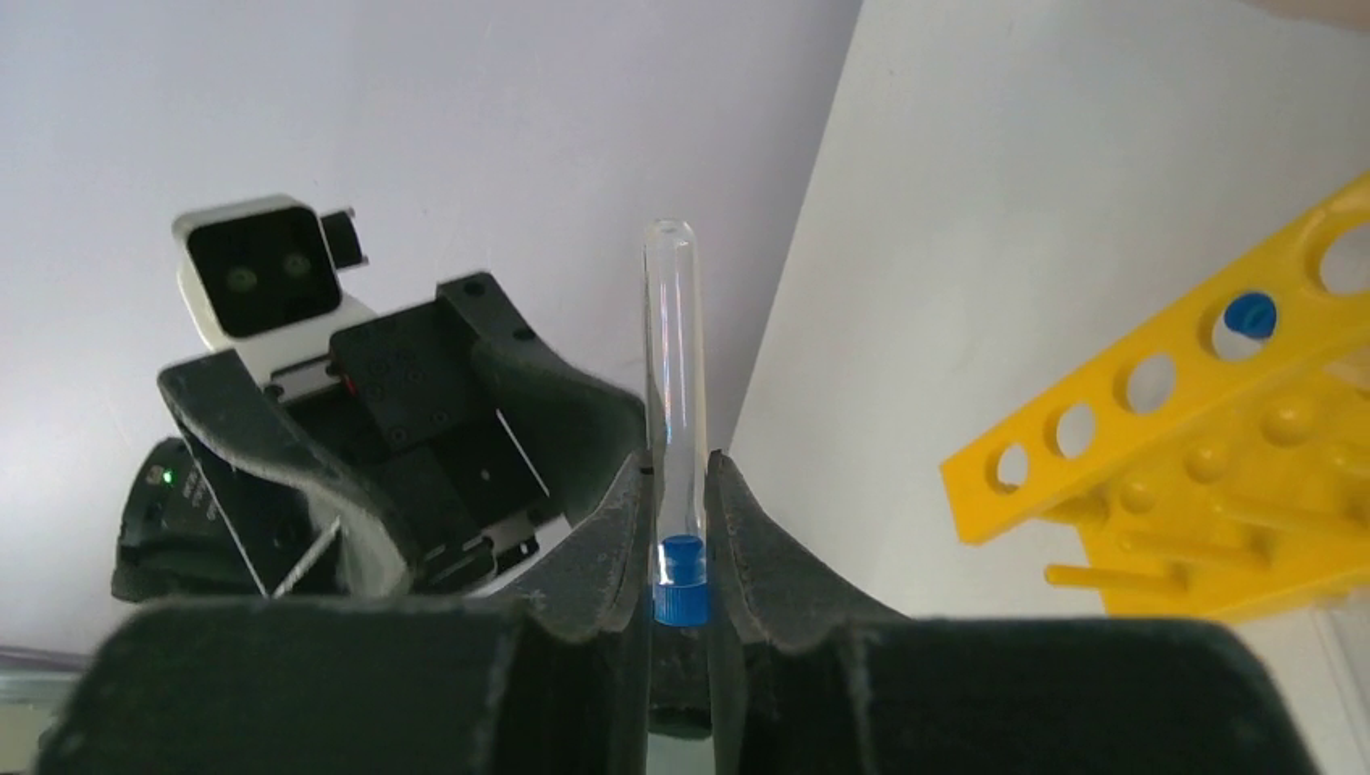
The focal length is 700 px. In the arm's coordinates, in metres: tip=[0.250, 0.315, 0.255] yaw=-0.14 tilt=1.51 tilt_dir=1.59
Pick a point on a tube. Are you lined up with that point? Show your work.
Tube: pixel (677, 439)
Going straight down, the gripper lands at: (1350, 572)
Gap right in the picture ≈ 0.012 m, ignoring height (the point only appears left of the landing spot because of the viewpoint)
Gap up in the picture ≈ 0.000 m
Picture right, in the arm's axes = (cos(yaw), sin(yaw)) = (cos(-0.14), sin(-0.14)) = (0.990, -0.140)
Picture up, in the arm's axes = (-sin(yaw), cos(yaw)) = (0.140, 0.990)
Move = gap right × picture right + gap up × picture up = 0.012 × (0.990, -0.140) + 0.000 × (0.140, 0.990) = (0.012, -0.002) m
New position = tip + move = (0.250, 0.315) + (0.012, -0.002) = (0.262, 0.313) m
Distance to move = √(0.012² + (-0.002)²) = 0.012 m
Lined up (within 0.02 m)? 0.012 < 0.02, so yes
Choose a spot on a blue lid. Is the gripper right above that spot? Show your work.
Blue lid: pixel (1248, 315)
Going straight down, the gripper lands at: (1350, 572)
Gap right in the picture ≈ 0.038 m, ignoring height (the point only appears left of the landing spot because of the viewpoint)
Gap up in the picture ≈ 0.058 m
Picture right, in the arm's axes = (cos(yaw), sin(yaw)) = (cos(-0.14), sin(-0.14)) = (0.990, -0.140)
Picture up, in the arm's axes = (-sin(yaw), cos(yaw)) = (0.140, 0.990)
Move = gap right × picture right + gap up × picture up = 0.038 × (0.990, -0.140) + 0.058 × (0.140, 0.990) = (0.046, 0.052) m
New position = tip + move = (0.250, 0.315) + (0.046, 0.052) = (0.296, 0.367) m
Distance to move = √(0.046² + 0.052²) = 0.069 m
Lined up (within 0.02 m)? 0.069 ≥ 0.02, so no
